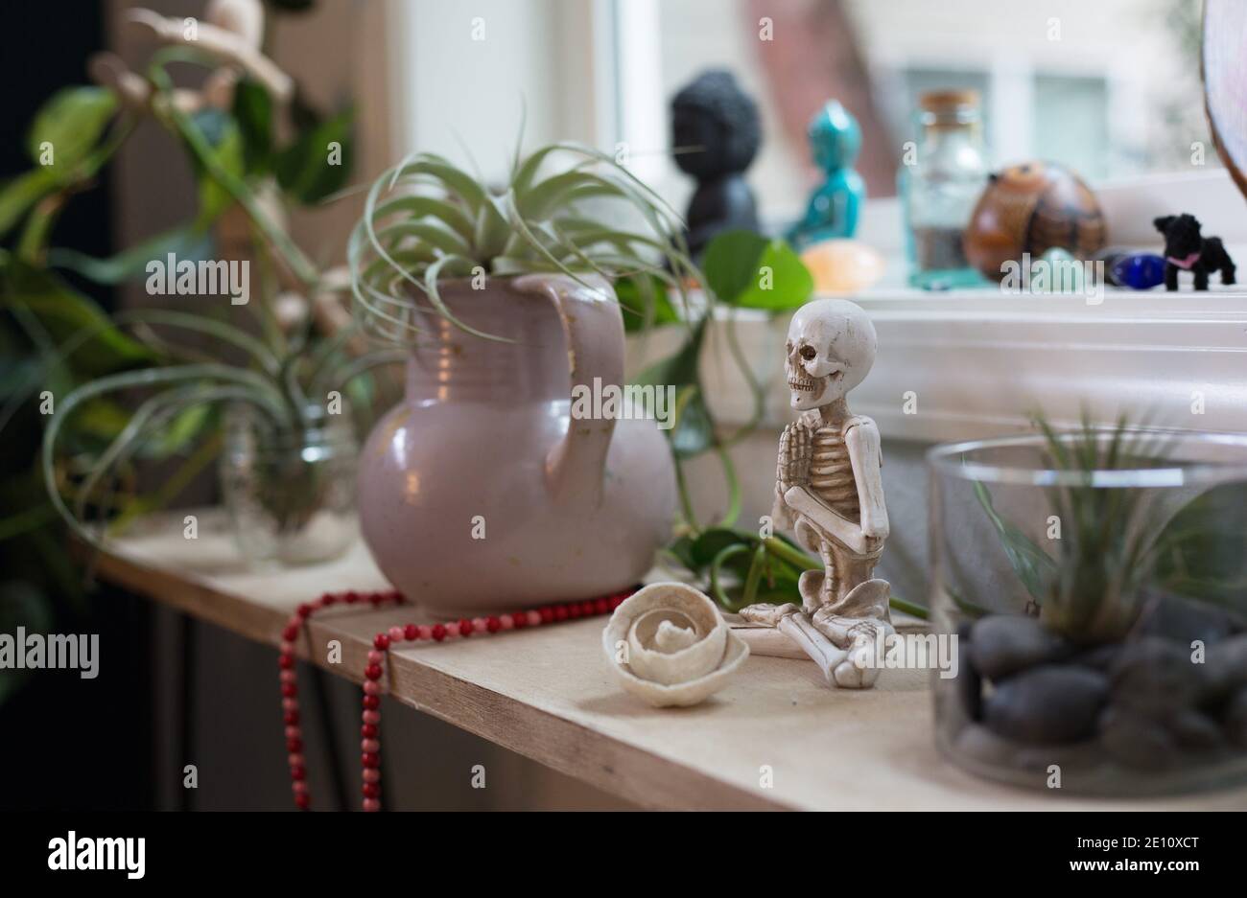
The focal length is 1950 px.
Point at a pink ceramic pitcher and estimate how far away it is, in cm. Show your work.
Pixel: (514, 457)
Edges: (491, 610), (541, 275)
Apparent size = sqrt((541 - 491)^2 + (610 - 275)^2) = 339 px
Real size: about 12.4 cm
Depth = focal length * real size / apparent size = 1950 * 12.4 / 339 = 71.3 cm
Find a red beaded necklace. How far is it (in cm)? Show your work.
Pixel: (379, 669)
Edges: (287, 724), (631, 589)
Apparent size = sqrt((631 - 287)^2 + (724 - 589)^2) = 370 px
Real size: about 13.6 cm
Depth = focal length * real size / apparent size = 1950 * 13.6 / 370 = 71.7 cm
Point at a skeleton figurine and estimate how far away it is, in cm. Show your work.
Pixel: (831, 497)
Edges: (823, 299), (838, 684)
Apparent size = sqrt((838 - 823)^2 + (684 - 299)^2) = 385 px
Real size: about 12.8 cm
Depth = focal length * real size / apparent size = 1950 * 12.8 / 385 = 64.8 cm
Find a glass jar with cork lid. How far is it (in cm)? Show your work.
Pixel: (943, 187)
Edges: (933, 289), (951, 92)
Apparent size = sqrt((951 - 933)^2 + (289 - 92)^2) = 198 px
Real size: about 8.5 cm
Depth = focal length * real size / apparent size = 1950 * 8.5 / 198 = 83.7 cm
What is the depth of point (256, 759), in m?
1.179
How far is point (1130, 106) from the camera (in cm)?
90.0
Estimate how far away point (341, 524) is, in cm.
90.2
